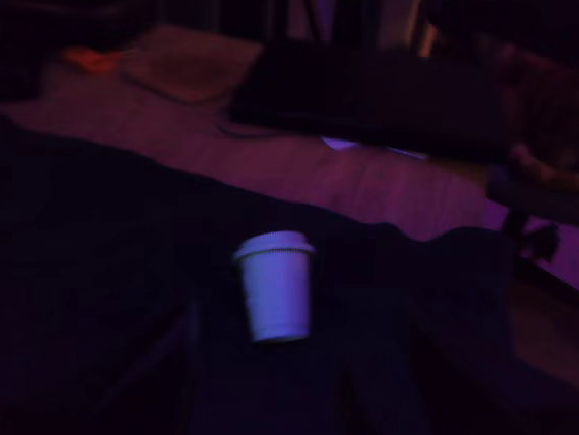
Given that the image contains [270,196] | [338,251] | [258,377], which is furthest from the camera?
[270,196]

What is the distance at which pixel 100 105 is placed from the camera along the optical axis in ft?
1.216

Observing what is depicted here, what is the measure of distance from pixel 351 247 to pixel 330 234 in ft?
0.052

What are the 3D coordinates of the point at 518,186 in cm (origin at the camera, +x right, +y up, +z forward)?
(41.0, 5.6, 84.8)

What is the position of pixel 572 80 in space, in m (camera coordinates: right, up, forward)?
(0.468, 0.228, 0.782)

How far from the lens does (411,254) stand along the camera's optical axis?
240 millimetres

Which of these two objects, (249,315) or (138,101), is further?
(138,101)

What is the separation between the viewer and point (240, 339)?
20.2 centimetres

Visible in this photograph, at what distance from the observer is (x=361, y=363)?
0.636ft

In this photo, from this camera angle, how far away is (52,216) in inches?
9.93

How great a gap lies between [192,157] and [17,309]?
152mm

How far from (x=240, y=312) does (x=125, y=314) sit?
5.1 cm

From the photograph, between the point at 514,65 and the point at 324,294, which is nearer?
the point at 324,294

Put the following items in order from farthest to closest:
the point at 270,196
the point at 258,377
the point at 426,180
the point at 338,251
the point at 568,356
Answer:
the point at 568,356
the point at 426,180
the point at 270,196
the point at 338,251
the point at 258,377

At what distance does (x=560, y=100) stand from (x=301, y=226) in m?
0.726

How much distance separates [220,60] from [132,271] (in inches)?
11.67

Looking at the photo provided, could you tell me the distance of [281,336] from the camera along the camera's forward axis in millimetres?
188

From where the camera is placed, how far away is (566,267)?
53.03 inches

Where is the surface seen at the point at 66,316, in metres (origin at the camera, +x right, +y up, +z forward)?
(-0.098, -0.043, 0.204)

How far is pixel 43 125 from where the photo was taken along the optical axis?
0.338 metres

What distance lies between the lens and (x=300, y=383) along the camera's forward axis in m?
0.189

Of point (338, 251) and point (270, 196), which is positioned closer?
point (338, 251)

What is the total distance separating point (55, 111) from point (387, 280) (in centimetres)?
28.7
